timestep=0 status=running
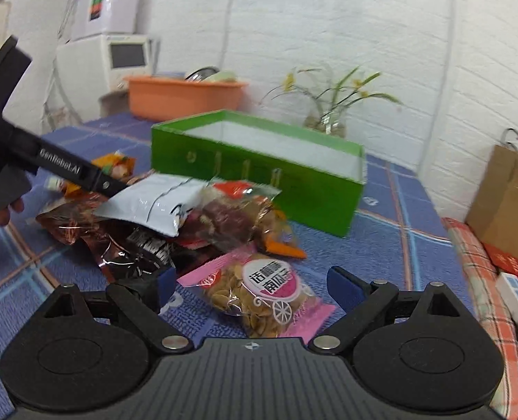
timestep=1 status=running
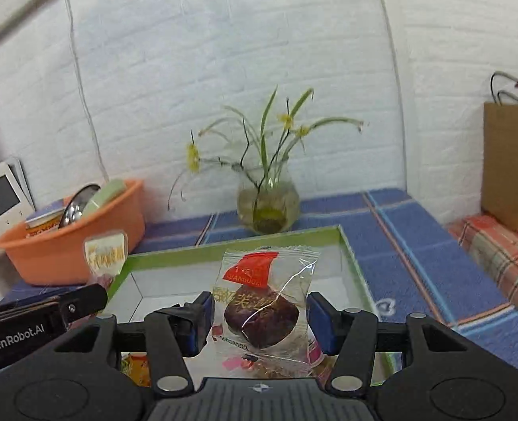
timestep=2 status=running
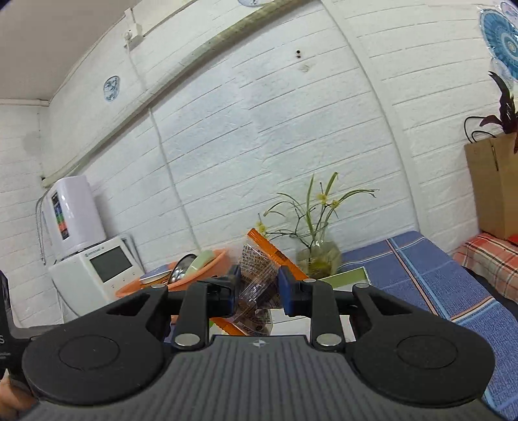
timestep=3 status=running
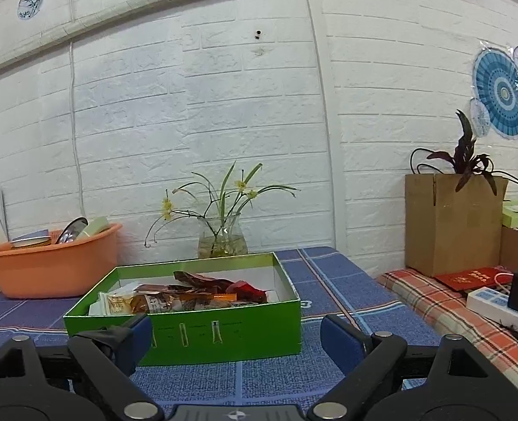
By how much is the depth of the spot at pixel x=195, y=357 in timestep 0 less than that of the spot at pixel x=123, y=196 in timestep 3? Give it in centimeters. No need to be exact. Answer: 74
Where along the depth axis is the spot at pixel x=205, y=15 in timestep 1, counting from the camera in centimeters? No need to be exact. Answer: 49
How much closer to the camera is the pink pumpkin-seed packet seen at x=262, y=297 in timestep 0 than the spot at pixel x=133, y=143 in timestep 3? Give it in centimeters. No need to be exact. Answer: 63
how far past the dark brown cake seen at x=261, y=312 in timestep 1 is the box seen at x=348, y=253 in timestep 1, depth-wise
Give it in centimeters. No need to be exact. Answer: 16
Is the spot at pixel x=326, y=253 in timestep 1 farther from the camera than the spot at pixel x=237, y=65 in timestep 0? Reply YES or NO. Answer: NO.
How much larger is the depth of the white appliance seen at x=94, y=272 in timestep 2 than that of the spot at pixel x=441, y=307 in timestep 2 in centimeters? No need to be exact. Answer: 41
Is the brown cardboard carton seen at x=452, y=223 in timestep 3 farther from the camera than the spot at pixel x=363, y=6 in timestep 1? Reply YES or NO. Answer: YES.
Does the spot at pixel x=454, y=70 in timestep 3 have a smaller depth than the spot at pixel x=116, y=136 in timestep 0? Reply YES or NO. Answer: NO.
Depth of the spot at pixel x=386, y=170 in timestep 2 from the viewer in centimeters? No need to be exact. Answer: 57
